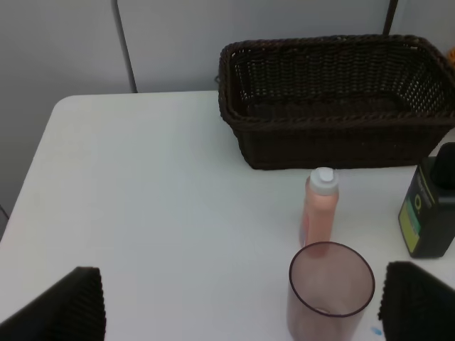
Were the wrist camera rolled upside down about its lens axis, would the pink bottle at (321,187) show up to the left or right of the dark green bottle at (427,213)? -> Right.
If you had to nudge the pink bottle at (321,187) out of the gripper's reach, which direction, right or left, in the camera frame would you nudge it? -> Right.
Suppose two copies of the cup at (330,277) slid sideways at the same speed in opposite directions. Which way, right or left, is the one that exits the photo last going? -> Left.
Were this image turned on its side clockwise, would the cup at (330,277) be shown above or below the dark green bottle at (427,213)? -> Above.
